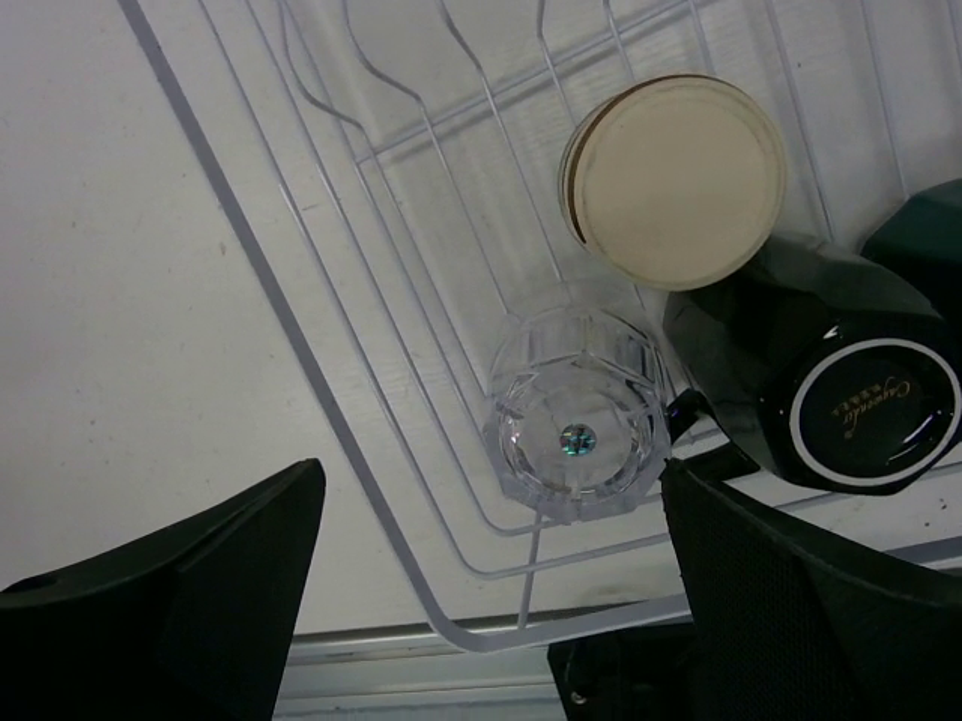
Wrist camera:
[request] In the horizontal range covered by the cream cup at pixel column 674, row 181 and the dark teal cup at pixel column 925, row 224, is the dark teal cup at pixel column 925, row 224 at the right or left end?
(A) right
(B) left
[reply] A
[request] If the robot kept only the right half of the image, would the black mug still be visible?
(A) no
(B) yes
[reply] B
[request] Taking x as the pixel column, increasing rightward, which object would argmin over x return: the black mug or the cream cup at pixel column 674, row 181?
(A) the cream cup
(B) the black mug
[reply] A
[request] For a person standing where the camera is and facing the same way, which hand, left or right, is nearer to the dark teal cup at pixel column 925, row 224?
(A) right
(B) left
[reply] A
